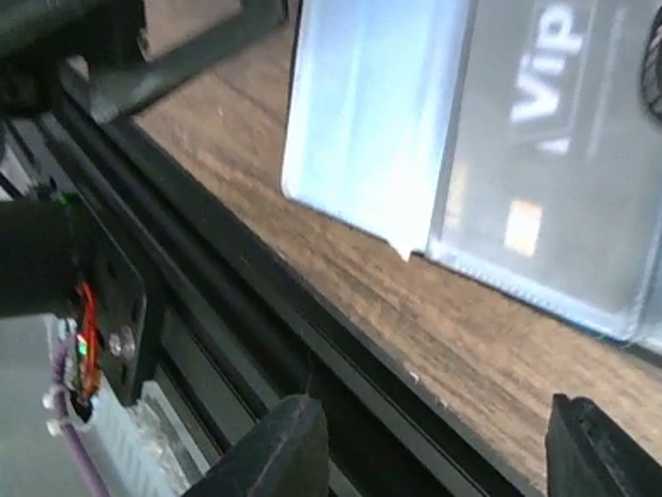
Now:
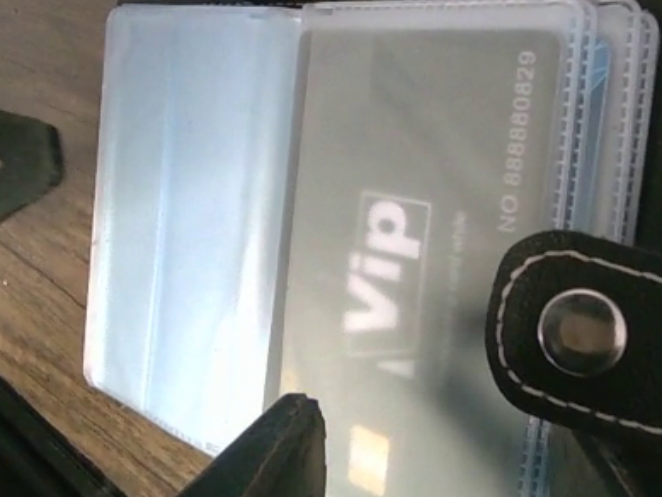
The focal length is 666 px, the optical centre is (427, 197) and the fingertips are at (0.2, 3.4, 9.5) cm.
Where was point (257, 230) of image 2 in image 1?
[441, 50]
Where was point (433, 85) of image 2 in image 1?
out of view
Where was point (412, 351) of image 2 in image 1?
[568, 130]
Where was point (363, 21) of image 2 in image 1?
out of view
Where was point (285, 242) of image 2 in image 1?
[464, 56]
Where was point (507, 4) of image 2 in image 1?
out of view
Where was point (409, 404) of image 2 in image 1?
[561, 175]
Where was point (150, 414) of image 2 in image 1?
[342, 217]
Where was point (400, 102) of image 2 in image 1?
out of view
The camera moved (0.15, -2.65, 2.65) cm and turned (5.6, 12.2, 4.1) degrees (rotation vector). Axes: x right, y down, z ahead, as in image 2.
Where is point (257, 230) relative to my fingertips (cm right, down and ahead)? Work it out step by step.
Same point in image 1: (441, 50)
Lens distortion: small
Corrected for the turn = (441, 50) rotated by (-5.6, -12.2, -4.1) degrees = (290, 119)
Disparity in y = 119 − 230 = -111 px
Pixels from centre = 119 − 197 = -78 px
Depth = (focal length × move down − pixels from centre × move ahead) ÷ disparity = (666 × (-2.65) − (-78) × 2.65) ÷ (-111) = (-1764.9 − (-206.7)) ÷ (-111) = -1558.2 ÷ (-111) = 14.0 cm
Right of the camera = (x − centre x) × depth ÷ focal length = (257 − 427) × 14.0 ÷ 666 = -3.6 cm
Down from the camera = (y − centre y) × depth ÷ focal length = (230 − 197) × 14.0 ÷ 666 = 0.7 cm
From the fingertips = (right, down, depth) − fingertips = (-3.6, 0.7, 14.0) − (0.2, 3.4, 9.5) = (-3.8, -2.7, 4.5) cm
Between the fingers? no
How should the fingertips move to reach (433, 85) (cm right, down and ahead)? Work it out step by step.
Same point in image 1: out of view, so can't triangulate
Estimated depth ≈ 10.8 cm
Right of the camera = (x − centre x) × depth ÷ focal length = (433 − 427) × 10.8 ÷ 666 = 0.1 cm
Down from the camera = (y − centre y) × depth ÷ focal length = (85 − 197) × 10.8 ÷ 666 = -1.8 cm
From the fingertips = (right, down, depth) − fingertips = (0.1, -1.8, 10.8) − (0.2, 3.4, 9.5) = (-0.1, -5.2, 1.3) cm
Between the fingers? no
